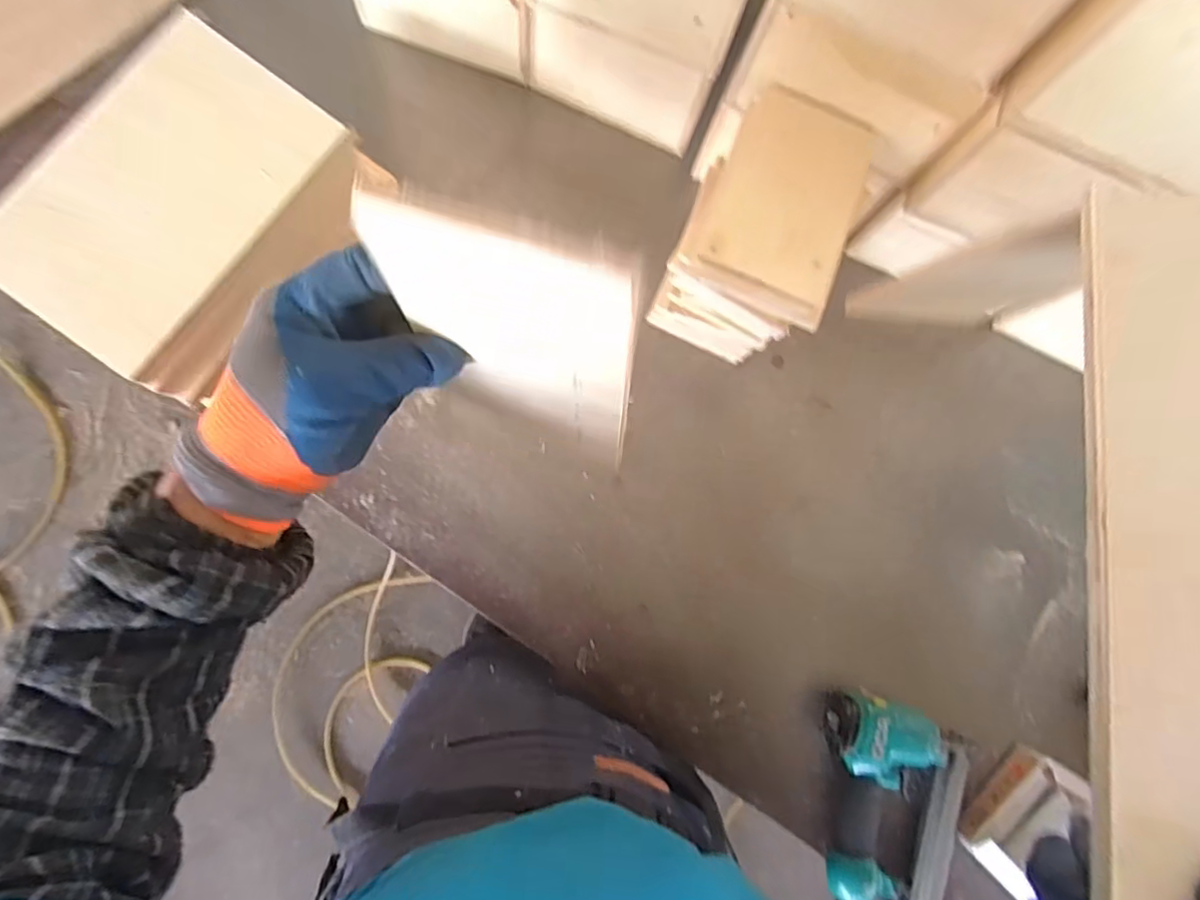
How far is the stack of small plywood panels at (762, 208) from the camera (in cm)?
61.7
